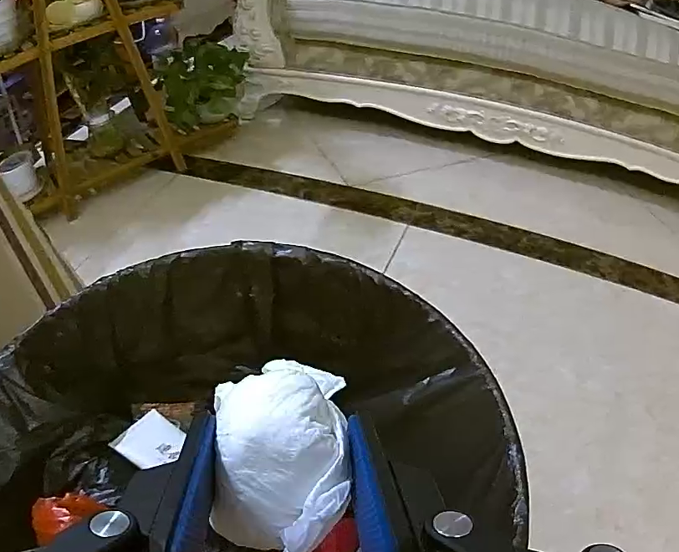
- How far from the point at x=315, y=491 is the point at x=437, y=74 in meters? Just the number.
= 1.4
- What distance separates the point at x=570, y=487 from the point at x=510, y=268 in meters? Just the number.
= 0.5
- From the camera, how far is the point at x=570, y=487 in meters? Just the number.
= 0.7
- I want to know how far the point at x=437, y=74 is from the camera. [meters] Just the number.
= 1.3
- I wonder if the point at x=315, y=491 is further away from the camera than the point at x=327, y=75.
= no
- Estimate how far the point at x=334, y=231 lies from the point at x=327, y=75 in the physical scene. [meters] Just the number.
= 0.5
- For this image, determine the depth of the point at x=510, y=268. [meters] Just the number.
= 1.1
